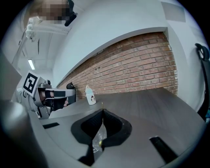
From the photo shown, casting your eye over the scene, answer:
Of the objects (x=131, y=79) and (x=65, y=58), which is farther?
(x=65, y=58)

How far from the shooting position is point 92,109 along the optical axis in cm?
42.8

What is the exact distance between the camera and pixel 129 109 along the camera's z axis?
0.953 ft

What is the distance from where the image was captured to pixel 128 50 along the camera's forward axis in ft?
1.658

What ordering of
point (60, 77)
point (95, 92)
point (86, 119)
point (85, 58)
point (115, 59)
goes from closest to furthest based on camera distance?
point (86, 119), point (115, 59), point (85, 58), point (95, 92), point (60, 77)

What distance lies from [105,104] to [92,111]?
0.138 metres

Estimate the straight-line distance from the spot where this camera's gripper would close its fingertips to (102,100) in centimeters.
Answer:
49.0

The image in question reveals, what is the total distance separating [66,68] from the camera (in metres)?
1.096

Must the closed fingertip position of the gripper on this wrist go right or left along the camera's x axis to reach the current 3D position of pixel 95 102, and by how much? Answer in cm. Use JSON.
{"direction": "left", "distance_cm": 10.0}

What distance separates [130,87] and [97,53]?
70.5 centimetres

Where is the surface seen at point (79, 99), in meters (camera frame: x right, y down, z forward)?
(-0.690, 0.412, 1.274)

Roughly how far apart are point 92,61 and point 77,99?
3.975 ft

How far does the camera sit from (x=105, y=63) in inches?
27.43

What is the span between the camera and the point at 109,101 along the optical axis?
51.2 centimetres

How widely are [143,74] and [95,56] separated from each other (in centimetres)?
73.5

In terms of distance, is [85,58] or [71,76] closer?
[85,58]

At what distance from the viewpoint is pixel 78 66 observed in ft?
3.347

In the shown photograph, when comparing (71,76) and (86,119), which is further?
(71,76)

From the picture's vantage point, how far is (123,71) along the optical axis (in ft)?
1.935

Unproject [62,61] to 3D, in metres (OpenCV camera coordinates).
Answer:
(-1.344, -0.735, 1.218)

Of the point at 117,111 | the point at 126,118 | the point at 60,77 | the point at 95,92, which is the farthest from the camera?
the point at 60,77

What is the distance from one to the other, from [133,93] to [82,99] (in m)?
0.779

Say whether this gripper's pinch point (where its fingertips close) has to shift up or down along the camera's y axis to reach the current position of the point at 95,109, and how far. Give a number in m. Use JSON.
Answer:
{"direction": "down", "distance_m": 0.169}

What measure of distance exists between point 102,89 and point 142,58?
699 millimetres

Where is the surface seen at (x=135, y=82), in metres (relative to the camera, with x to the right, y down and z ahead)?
(0.379, -0.024, 0.541)

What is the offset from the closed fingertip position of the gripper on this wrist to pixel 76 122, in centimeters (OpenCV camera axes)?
(-3.2, 0.0, -5.3)

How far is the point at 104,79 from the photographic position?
0.760 m
